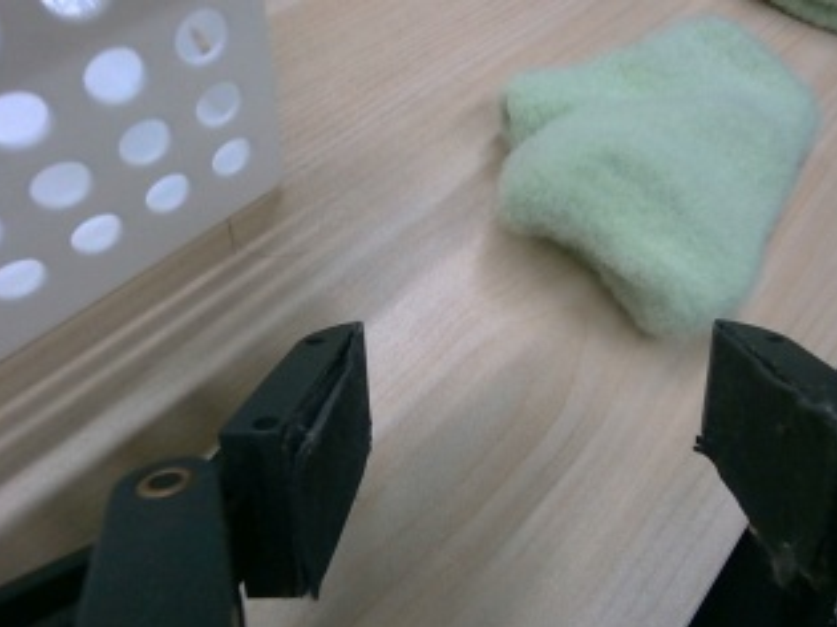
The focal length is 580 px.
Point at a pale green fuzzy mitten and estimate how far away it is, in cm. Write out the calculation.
Position in the image: (660, 136)
Opposite edges: (551, 70), (767, 237)
Span in pixels = √((767 − 551)² + (237 − 70)²) = 273 px
Real span ≈ 7.3 cm
Depth = focal length × real span / span in pixels = 580 × 7.3 / 273 = 15.5 cm
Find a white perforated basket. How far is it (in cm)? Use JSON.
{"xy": [104, 128], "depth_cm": 9.2}
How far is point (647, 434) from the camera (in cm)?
13.9
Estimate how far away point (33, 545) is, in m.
0.104
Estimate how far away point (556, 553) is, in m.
0.123
